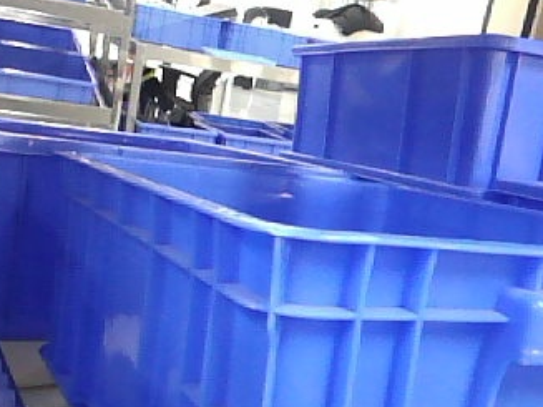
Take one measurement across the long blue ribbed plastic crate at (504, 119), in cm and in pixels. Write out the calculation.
Physical size ≈ 15.0 cm
Edge pixels: (501, 178), (509, 39)
Size in the image = √((509 − 501)² + (178 − 39)²) = 139 px
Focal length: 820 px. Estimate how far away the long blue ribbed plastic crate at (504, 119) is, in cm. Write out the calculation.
Distance = focal length × physical size / size in the image = 820 × 15.0 / 139 = 88.5 cm
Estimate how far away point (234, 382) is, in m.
0.312
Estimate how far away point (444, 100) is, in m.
0.897
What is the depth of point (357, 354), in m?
0.305
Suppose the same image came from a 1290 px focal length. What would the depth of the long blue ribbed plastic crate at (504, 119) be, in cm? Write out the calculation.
Distance = focal length × physical size / size in the image = 1290 × 15.0 / 139 = 139.2 cm
